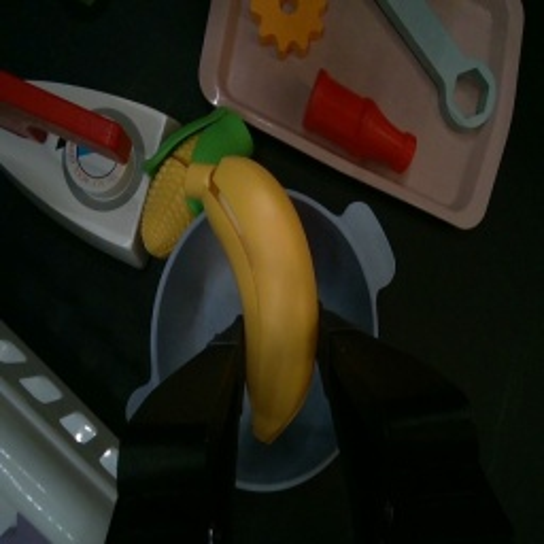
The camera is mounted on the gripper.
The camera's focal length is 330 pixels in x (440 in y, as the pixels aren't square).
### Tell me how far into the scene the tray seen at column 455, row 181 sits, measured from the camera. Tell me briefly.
Roughly 25.9 centimeters.

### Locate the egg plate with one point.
The camera can't see the egg plate from here.

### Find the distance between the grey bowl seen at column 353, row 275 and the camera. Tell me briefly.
20.0 centimeters from the camera.

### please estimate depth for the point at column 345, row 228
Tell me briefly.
Approximately 19.3 centimeters.

